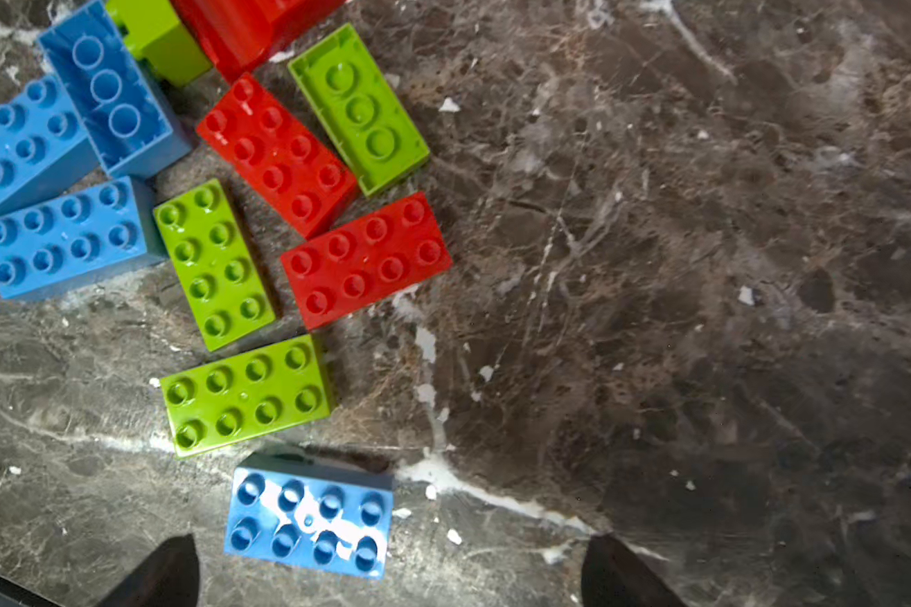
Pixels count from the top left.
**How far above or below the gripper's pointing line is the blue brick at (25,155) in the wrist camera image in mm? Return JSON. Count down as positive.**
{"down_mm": -49}

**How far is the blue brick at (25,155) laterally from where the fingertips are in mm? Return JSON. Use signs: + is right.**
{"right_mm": -148}

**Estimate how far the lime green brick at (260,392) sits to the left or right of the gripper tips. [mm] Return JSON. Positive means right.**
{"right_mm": -48}

